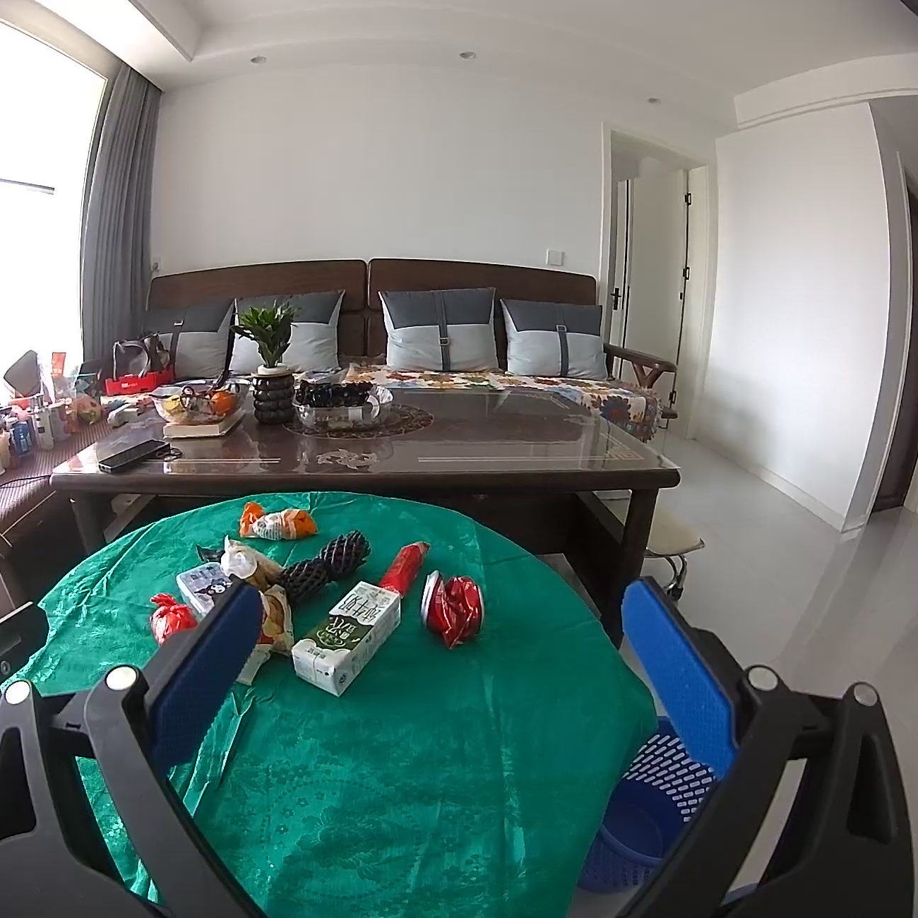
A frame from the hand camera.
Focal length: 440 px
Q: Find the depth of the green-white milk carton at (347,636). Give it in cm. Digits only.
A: 35.7
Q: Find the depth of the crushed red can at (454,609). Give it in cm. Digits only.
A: 39.1
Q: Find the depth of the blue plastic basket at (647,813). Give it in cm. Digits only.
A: 24.8
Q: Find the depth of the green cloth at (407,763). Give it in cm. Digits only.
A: 27.2
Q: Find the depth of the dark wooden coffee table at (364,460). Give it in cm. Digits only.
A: 78.5
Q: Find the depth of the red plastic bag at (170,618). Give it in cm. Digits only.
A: 34.8
